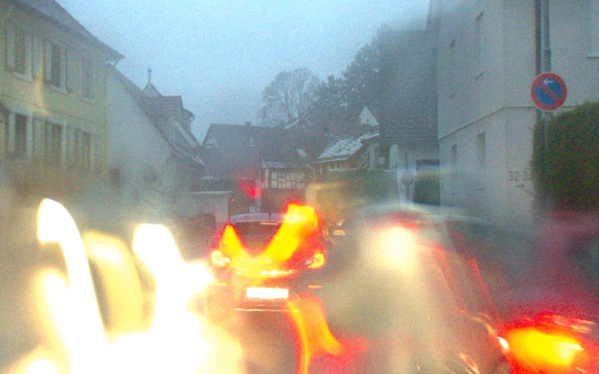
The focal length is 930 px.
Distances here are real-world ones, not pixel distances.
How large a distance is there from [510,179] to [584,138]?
23.4 feet

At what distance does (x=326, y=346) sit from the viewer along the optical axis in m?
11.4

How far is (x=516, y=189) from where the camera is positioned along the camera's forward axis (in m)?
20.2

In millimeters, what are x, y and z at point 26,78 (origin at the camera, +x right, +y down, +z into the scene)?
(-9131, -3466, 30681)

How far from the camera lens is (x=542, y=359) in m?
5.53

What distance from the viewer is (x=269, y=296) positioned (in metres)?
11.6

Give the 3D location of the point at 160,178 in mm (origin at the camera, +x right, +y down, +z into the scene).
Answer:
(-8417, -501, 55704)

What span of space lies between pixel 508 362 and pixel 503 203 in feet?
49.4

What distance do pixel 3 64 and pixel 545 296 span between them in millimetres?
26179

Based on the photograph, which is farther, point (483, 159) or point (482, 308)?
point (483, 159)

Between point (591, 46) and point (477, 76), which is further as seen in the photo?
point (477, 76)

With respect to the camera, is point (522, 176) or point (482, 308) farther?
point (522, 176)

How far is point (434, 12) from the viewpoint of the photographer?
91.2 ft

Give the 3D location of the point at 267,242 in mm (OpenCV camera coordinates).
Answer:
(-399, 665, 11653)

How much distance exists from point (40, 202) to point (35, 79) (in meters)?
4.04

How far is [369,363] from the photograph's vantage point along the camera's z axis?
31.7ft

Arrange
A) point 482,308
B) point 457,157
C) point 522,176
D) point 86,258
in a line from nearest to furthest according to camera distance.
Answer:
point 482,308 → point 86,258 → point 522,176 → point 457,157

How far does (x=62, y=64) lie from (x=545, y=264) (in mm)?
30431

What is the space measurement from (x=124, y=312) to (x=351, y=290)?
3.46 m

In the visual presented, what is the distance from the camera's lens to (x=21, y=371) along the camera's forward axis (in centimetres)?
870

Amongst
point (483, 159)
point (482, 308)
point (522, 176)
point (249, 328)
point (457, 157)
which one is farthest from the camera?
point (457, 157)

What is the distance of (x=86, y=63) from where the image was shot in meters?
36.4

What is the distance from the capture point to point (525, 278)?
597 cm
